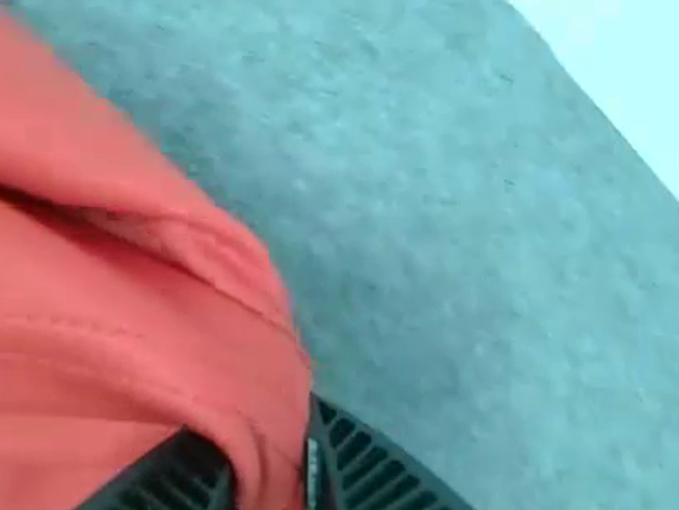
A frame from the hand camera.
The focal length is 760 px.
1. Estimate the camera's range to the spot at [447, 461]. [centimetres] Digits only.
40.3
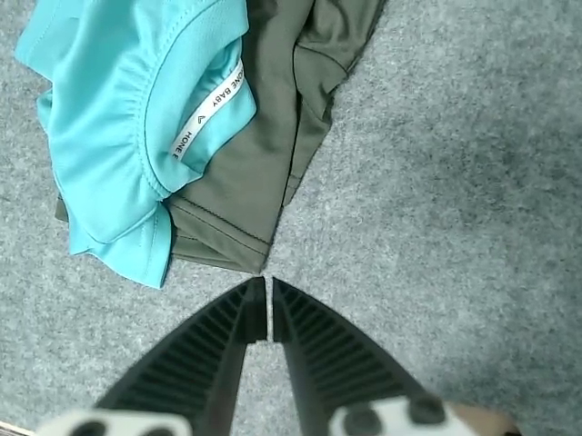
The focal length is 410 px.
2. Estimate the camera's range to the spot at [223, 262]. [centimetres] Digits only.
24.8
